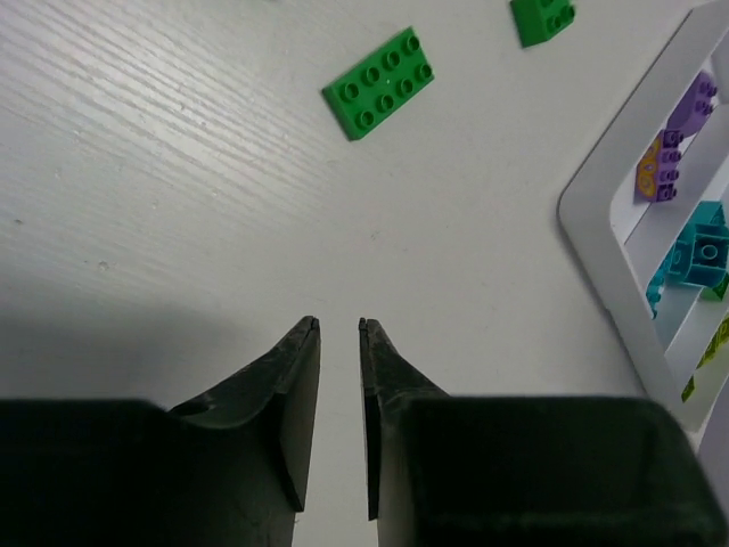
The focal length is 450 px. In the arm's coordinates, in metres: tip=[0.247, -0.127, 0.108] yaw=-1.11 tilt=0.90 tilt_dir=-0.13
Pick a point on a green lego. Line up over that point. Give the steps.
Green lego: at (388, 79)
Spot straight below the gripper: (238, 282)
Error right in the image ~ 0.083 m
Error up in the image ~ 0.106 m
Image right, in the arm's axes = (cos(yaw), sin(yaw)) = (cos(-1.11), sin(-1.11)) = (0.445, -0.896)
Image up, in the arm's axes = (-sin(yaw), cos(yaw)) = (0.896, 0.445)
Move = error right * image right + error up * image up = 0.083 * (0.445, -0.896) + 0.106 * (0.896, 0.445) = (0.132, -0.027) m
Target = tip + move = (0.247, -0.127) + (0.132, -0.027) = (0.379, -0.154) m
Distance to move = sqrt(0.132**2 + (-0.027)**2) = 0.135 m
Lined up before moving (within 0.02 m)? 0.135 >= 0.02, so no
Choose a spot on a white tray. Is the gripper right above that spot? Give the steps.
White tray: at (596, 194)
Spot straight below the gripper: (238, 282)
Error right in the image ~ 0.259 m
Error up in the image ~ 0.045 m
Image right, in the arm's axes = (cos(yaw), sin(yaw)) = (cos(-1.11), sin(-1.11)) = (0.445, -0.896)
Image up, in the arm's axes = (-sin(yaw), cos(yaw)) = (0.896, 0.445)
Move = error right * image right + error up * image up = 0.259 * (0.445, -0.896) + 0.045 * (0.896, 0.445) = (0.156, -0.212) m
Target = tip + move = (0.247, -0.127) + (0.156, -0.212) = (0.403, -0.339) m
Distance to move = sqrt(0.156**2 + (-0.212)**2) = 0.263 m
Lined up (within 0.02 m)? 0.263 >= 0.02, so no
